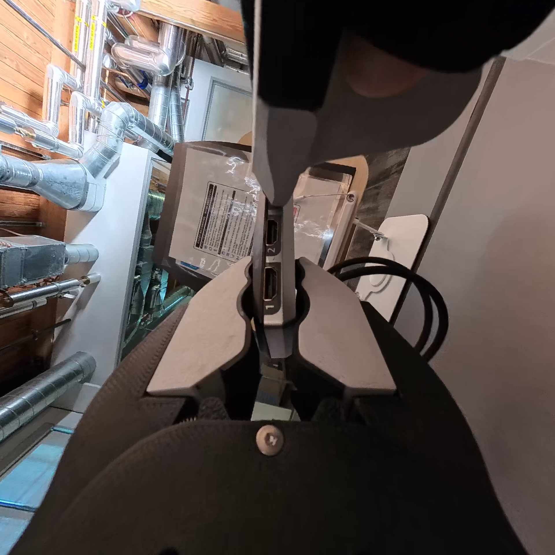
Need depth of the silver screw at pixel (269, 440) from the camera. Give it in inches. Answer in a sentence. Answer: The silver screw at pixel (269, 440) is at a depth of 2.0 in.
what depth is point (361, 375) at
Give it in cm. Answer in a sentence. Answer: Seen from the camera, point (361, 375) lies at a depth of 6.8 cm.
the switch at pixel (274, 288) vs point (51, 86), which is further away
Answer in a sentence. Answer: For the switch at pixel (274, 288) versus point (51, 86), the deeper object is point (51, 86).
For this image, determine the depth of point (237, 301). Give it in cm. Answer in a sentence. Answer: The range from the camera to point (237, 301) is 9.4 cm.
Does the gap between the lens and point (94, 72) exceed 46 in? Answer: yes
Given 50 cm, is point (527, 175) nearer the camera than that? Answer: yes
